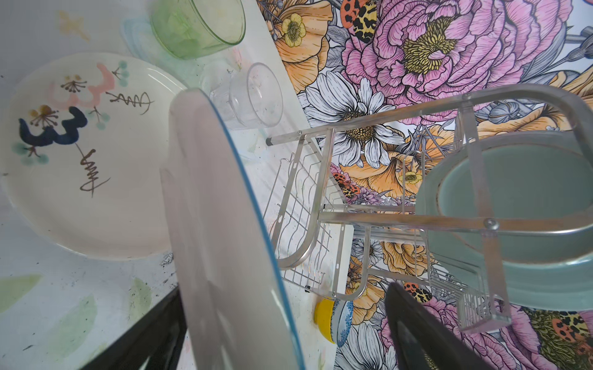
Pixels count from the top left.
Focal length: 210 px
Given the dish rack @ (313, 213) and the green cup, the object closer to the gripper's fingertips is the dish rack.
The vertical direction in the picture that takes the white plate @ (93, 206) to the green cup is up.
Left/right direction to push the green cup to the white plate @ (93, 206): left.
